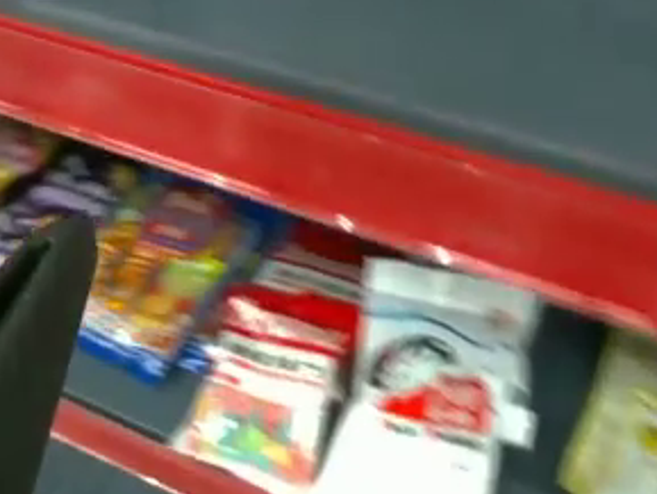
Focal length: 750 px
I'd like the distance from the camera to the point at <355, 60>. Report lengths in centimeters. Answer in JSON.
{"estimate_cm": 28.7}

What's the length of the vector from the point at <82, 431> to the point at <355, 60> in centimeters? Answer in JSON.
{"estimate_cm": 50.6}

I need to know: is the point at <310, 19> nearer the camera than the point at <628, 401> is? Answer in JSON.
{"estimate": true}

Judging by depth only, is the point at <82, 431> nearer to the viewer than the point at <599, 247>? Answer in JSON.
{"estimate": false}

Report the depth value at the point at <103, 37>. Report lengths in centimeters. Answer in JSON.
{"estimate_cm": 30.2}

